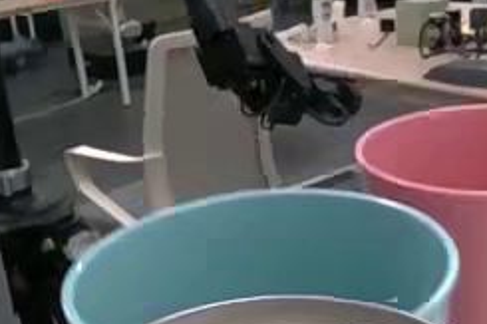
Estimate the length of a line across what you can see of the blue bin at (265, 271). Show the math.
Actual size ≈ 16.1 cm
Edge pixels: (64, 285), (452, 246)
Size in pixels = √((452 − 64)² + (285 − 246)²) = 390 px
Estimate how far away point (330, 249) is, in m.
0.39
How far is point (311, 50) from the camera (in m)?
2.40
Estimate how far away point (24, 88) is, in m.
5.86
